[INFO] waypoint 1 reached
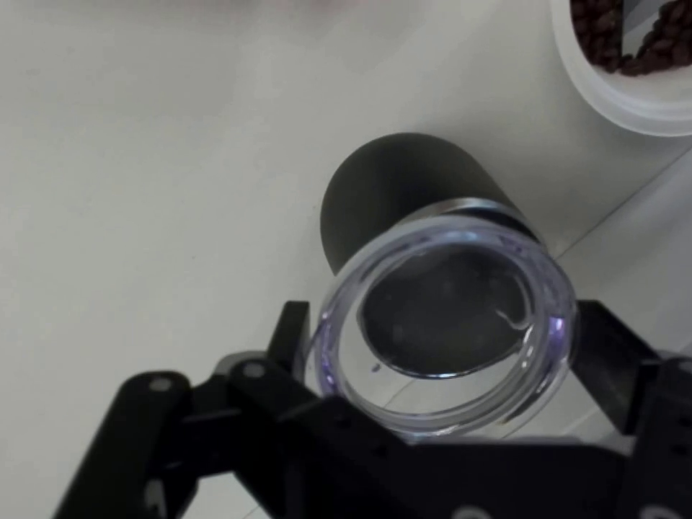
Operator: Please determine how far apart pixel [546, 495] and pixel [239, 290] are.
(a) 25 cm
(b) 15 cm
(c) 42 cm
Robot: (a)
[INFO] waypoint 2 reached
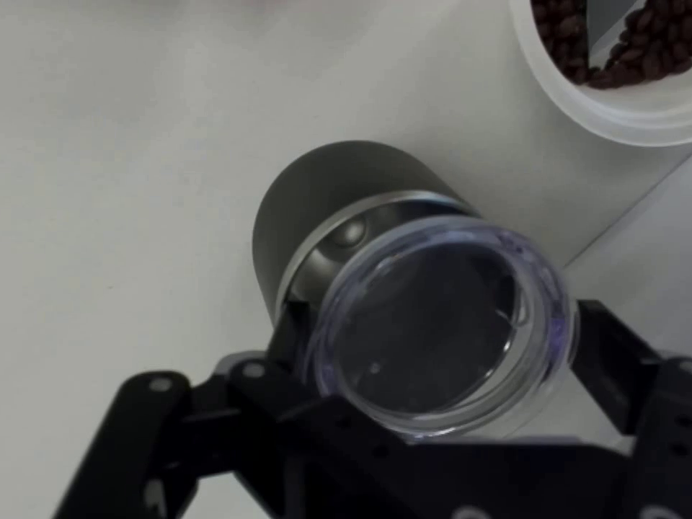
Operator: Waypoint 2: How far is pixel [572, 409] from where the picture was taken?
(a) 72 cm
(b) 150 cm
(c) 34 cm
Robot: (c)
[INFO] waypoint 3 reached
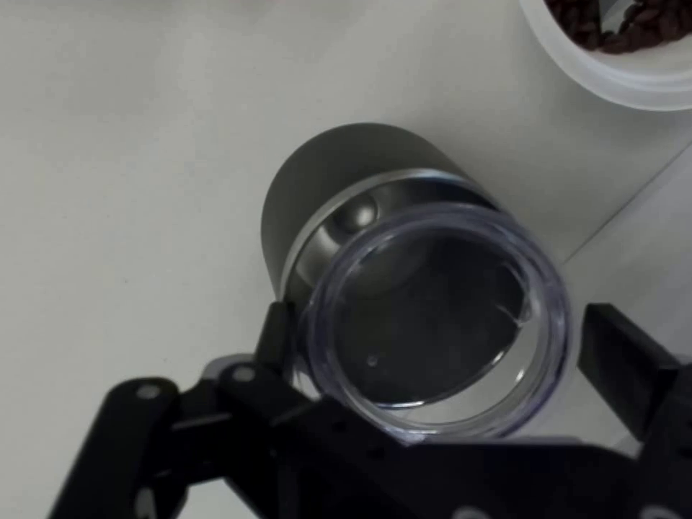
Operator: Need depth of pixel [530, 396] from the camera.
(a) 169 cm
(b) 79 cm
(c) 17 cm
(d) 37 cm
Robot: (c)
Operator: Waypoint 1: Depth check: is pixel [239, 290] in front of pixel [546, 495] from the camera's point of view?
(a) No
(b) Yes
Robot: (a)
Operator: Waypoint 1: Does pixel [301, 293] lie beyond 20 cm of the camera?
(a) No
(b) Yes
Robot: (b)
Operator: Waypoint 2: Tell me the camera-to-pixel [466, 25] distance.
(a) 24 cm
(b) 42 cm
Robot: (a)
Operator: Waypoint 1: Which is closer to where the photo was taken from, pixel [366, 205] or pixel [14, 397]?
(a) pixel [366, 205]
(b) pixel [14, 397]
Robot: (a)
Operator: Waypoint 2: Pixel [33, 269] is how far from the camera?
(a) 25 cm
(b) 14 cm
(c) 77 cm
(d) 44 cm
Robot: (a)
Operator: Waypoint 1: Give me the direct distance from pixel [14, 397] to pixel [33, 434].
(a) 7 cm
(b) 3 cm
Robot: (b)
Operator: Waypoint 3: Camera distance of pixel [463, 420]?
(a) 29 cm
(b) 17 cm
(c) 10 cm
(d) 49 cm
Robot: (b)
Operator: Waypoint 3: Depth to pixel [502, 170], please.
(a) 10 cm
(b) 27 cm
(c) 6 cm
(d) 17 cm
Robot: (b)
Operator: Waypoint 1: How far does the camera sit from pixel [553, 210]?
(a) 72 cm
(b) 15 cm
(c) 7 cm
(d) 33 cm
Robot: (d)
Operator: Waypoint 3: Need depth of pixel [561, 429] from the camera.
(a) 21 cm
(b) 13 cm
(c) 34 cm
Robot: (c)
